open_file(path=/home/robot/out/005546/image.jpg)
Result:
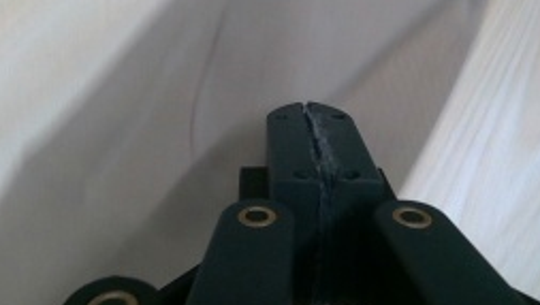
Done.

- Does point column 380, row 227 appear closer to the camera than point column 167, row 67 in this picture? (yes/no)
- Yes
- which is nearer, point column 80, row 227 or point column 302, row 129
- The nearer to the camera, of point column 80, row 227 and point column 302, row 129, is point column 302, row 129.
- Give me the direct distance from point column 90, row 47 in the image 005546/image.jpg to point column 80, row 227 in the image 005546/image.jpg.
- The distance separating point column 90, row 47 in the image 005546/image.jpg and point column 80, row 227 in the image 005546/image.jpg is roughly 2.0 inches.
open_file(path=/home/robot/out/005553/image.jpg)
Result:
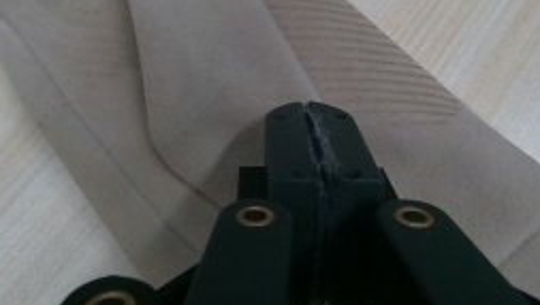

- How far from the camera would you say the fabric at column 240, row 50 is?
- Along the camera's viewing axis, the fabric at column 240, row 50 is 4.4 inches out.
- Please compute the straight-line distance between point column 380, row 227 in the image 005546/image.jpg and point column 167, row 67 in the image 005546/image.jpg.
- The segment joining point column 380, row 227 in the image 005546/image.jpg and point column 167, row 67 in the image 005546/image.jpg has a length of 3.4 inches.
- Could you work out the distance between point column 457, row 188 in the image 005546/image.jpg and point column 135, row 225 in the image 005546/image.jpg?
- In the real scene, point column 457, row 188 in the image 005546/image.jpg and point column 135, row 225 in the image 005546/image.jpg are separated by 3.6 inches, point to point.
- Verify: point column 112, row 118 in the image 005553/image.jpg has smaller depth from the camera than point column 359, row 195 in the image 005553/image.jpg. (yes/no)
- No
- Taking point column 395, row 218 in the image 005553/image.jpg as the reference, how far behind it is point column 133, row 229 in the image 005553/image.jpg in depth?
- Depth-wise, point column 133, row 229 in the image 005553/image.jpg exceeds point column 395, row 218 in the image 005553/image.jpg by 0.8 inches.
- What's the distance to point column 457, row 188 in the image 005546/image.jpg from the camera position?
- The distance from the camera to point column 457, row 188 in the image 005546/image.jpg is 5.3 inches.
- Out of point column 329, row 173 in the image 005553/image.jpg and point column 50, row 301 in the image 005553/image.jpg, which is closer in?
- Between point column 329, row 173 in the image 005553/image.jpg and point column 50, row 301 in the image 005553/image.jpg, the one more in the foreground is point column 329, row 173 in the image 005553/image.jpg.
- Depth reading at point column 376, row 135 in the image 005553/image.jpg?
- The camera is separated from point column 376, row 135 in the image 005553/image.jpg by 4.3 inches.
